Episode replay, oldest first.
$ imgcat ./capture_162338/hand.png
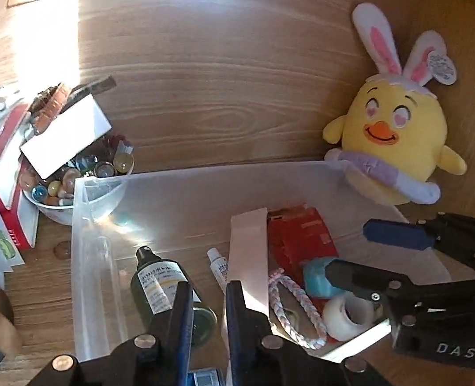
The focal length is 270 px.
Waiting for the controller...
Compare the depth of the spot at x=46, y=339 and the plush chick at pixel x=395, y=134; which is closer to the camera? The spot at x=46, y=339.
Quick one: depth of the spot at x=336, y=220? 11.2 inches.
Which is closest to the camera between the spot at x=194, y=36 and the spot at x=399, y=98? The spot at x=194, y=36.
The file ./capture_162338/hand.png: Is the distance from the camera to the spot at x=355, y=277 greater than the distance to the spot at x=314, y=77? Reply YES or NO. NO.
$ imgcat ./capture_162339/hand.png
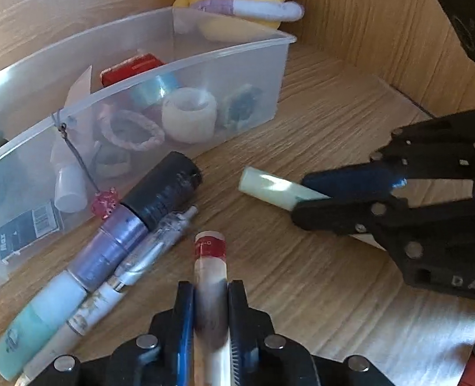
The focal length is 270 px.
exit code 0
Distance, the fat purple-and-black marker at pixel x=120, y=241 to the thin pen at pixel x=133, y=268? 0.6 inches.
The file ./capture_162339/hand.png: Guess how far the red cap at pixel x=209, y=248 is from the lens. 4.9 inches.
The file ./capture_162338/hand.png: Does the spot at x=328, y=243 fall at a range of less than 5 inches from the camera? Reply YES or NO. NO.
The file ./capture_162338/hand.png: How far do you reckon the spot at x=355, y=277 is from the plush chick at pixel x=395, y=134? 8.6 inches.
